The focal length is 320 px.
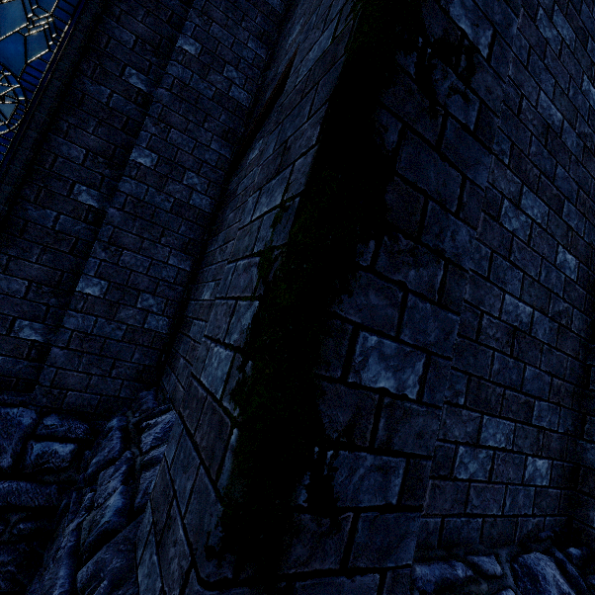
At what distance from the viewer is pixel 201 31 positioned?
371 cm

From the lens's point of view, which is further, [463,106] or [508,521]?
[508,521]

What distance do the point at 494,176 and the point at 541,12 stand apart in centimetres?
140

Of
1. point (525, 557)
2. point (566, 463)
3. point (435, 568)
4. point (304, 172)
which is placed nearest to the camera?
point (304, 172)

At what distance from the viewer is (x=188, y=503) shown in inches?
40.3

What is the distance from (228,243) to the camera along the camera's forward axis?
117 inches

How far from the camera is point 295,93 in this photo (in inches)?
60.6

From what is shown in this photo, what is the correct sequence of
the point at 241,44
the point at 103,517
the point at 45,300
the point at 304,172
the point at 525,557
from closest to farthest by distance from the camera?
the point at 304,172 < the point at 103,517 < the point at 525,557 < the point at 45,300 < the point at 241,44

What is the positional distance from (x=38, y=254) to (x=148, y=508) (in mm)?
3023

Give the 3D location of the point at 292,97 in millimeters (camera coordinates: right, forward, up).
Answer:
(-27, 1564, 999)

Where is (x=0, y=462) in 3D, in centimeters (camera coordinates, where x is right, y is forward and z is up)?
(-241, 259, -134)

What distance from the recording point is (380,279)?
107 cm

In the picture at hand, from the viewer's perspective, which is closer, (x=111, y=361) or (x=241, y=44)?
(x=111, y=361)

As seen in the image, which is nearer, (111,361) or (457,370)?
(457,370)

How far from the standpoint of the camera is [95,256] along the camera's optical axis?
3.21m

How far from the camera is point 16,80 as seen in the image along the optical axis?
3.35 m

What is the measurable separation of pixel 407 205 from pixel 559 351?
6.70 feet

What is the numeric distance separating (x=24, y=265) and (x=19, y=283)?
18cm

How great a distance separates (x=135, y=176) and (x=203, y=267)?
1182 millimetres

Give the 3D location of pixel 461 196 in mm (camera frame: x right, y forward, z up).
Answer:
(668, 1286, 415)

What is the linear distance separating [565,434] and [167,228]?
4047 mm

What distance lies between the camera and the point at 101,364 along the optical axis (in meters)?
3.23

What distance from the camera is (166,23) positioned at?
3.79m
